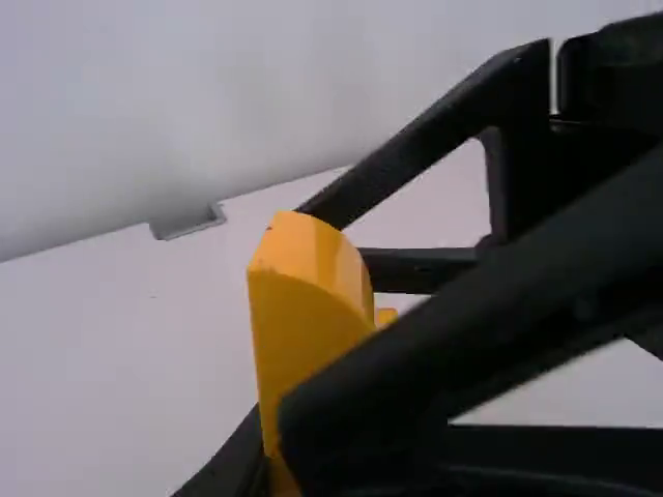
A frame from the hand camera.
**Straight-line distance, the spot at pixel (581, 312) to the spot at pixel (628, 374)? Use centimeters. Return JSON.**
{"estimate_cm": 37.2}

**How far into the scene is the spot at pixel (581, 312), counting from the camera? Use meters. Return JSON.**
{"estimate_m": 0.038}

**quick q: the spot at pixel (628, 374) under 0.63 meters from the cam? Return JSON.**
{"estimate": true}

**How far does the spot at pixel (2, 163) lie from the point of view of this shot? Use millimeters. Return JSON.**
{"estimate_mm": 297}

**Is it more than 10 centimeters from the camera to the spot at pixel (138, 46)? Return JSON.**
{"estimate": true}

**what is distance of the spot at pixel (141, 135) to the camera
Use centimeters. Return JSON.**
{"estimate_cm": 33.9}

